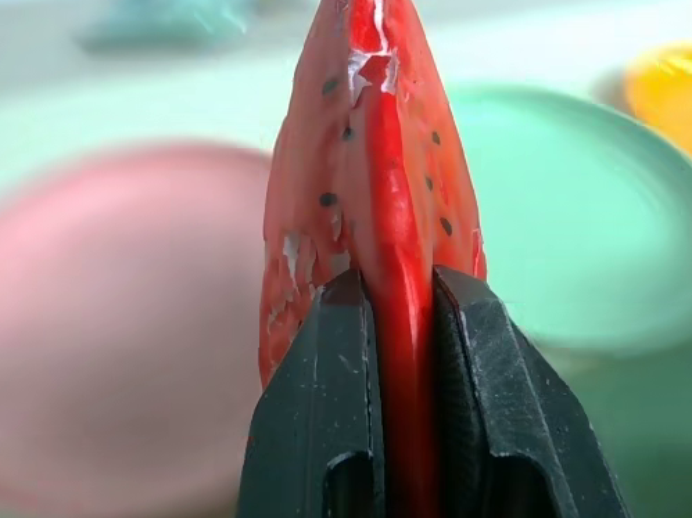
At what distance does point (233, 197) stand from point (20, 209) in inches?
4.10

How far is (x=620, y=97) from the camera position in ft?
1.264

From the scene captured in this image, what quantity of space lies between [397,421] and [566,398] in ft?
0.070

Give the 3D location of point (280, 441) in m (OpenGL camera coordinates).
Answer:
(-0.007, -0.020, -0.061)

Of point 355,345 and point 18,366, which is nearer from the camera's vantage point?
point 355,345

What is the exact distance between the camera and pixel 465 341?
0.069m

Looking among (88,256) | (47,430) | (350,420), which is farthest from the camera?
(88,256)

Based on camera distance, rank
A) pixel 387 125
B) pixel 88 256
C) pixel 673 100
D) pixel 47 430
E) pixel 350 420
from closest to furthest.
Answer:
1. pixel 350 420
2. pixel 387 125
3. pixel 47 430
4. pixel 88 256
5. pixel 673 100

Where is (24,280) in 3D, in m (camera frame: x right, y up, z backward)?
(-0.148, -0.010, -0.251)

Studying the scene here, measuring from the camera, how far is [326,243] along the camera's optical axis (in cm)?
9.9

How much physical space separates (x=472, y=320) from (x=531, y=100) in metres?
0.311

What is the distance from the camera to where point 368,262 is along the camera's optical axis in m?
0.082

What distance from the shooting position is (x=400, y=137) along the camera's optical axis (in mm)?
87

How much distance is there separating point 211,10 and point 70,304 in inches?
10.79

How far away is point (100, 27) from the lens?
1.394ft

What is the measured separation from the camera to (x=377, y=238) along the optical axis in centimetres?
8.1

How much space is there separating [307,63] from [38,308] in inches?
7.50

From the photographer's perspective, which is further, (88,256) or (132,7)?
(132,7)

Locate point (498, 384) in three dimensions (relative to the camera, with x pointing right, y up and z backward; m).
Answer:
(0.018, -0.015, -0.065)

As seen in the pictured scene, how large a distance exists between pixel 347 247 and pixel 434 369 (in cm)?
2.6

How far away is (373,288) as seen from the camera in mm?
80

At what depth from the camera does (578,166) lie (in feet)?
1.052

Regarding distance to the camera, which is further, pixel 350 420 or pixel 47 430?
pixel 47 430
